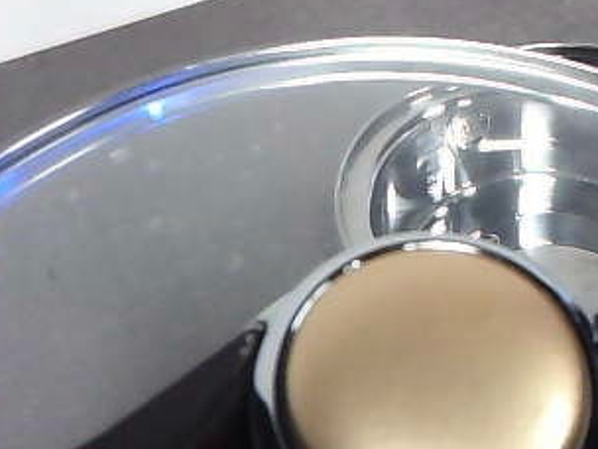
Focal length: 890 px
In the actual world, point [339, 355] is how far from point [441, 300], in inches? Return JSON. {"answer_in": 0.6}
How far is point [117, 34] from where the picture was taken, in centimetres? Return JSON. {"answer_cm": 87.9}
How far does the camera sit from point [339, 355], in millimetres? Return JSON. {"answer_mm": 106}
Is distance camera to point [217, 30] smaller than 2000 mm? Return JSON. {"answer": true}
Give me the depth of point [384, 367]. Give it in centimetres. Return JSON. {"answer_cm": 10.4}
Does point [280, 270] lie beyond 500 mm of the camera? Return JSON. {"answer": false}
